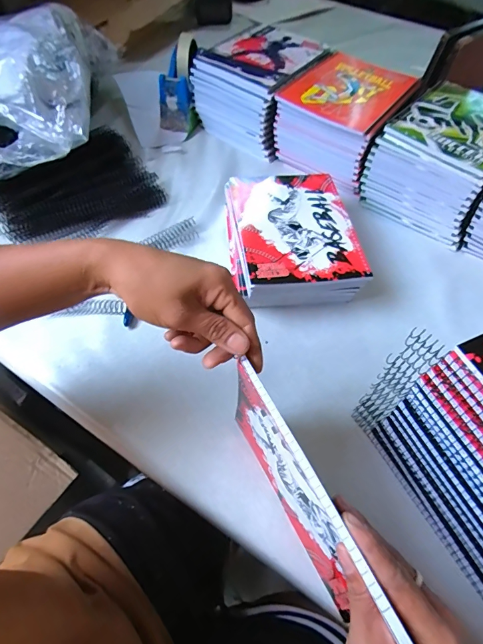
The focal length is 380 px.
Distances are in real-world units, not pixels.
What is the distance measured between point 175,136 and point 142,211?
0.664ft

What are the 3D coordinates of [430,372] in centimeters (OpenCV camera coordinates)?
(15.3, 4.1, 30.8)

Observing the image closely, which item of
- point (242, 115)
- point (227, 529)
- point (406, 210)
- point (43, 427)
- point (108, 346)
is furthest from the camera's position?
point (43, 427)

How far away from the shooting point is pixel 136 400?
417mm

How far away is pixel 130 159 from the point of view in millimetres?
620

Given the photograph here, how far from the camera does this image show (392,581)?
0.709 feet

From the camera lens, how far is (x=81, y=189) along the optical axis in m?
0.577

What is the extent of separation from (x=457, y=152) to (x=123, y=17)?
2.351 feet

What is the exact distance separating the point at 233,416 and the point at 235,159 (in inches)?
17.85

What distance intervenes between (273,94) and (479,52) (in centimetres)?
38.8

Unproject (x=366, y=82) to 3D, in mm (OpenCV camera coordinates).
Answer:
(193, -370, 590)

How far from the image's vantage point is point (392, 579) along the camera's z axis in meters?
0.216

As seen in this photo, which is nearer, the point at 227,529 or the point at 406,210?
the point at 227,529

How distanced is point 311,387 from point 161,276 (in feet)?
0.786

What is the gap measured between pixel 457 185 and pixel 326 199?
17.2cm

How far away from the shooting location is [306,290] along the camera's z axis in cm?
45.6

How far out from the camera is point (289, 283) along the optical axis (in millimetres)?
440

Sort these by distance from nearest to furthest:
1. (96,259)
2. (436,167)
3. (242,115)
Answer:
1. (96,259)
2. (436,167)
3. (242,115)

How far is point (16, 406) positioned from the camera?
84.5 cm

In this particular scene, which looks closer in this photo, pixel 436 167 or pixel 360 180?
pixel 436 167

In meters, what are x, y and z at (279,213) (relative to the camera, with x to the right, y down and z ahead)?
(0.049, -0.142, 0.499)

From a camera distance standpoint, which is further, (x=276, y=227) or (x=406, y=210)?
(x=406, y=210)

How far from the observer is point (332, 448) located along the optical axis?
39.6 centimetres
